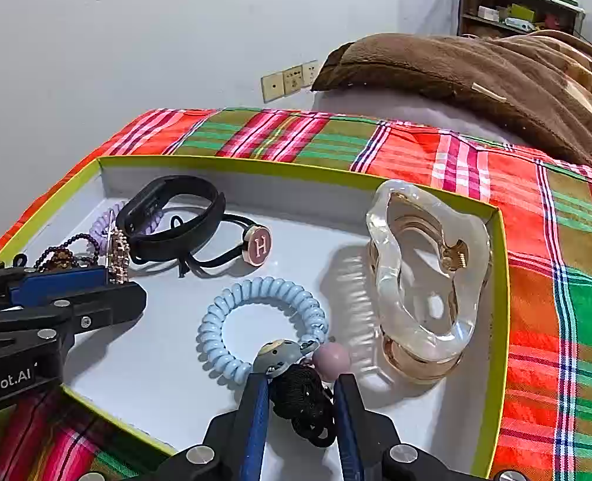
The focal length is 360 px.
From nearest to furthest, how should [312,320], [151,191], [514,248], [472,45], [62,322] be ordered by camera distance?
[62,322] < [312,320] < [514,248] < [151,191] < [472,45]

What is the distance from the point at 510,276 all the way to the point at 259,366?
0.14m

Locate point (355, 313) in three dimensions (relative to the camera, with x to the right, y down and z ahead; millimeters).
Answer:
(27, 33, 159)

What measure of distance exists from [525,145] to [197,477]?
384mm

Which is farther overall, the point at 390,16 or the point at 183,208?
the point at 390,16

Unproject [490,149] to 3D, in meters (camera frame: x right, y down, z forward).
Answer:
(0.159, -0.081, 0.262)

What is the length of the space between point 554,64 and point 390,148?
1.791 feet

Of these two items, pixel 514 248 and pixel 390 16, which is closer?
pixel 514 248

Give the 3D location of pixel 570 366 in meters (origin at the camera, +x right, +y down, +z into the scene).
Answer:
(0.129, 0.053, 0.125)

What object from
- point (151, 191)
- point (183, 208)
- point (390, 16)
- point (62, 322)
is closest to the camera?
point (62, 322)

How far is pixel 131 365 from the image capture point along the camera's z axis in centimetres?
14.9

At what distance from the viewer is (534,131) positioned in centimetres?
30.2

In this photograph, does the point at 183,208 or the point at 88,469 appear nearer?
the point at 88,469

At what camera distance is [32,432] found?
0.12m

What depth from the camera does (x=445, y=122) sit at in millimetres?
341

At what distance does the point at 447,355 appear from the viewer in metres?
0.11

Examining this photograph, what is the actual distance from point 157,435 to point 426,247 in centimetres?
15.7

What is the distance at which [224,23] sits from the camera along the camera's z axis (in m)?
0.88

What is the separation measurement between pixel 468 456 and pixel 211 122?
31.6 cm

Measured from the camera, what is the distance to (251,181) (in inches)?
8.42

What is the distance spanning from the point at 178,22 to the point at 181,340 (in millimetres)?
915

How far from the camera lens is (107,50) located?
0.69 meters

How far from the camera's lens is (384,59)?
392mm
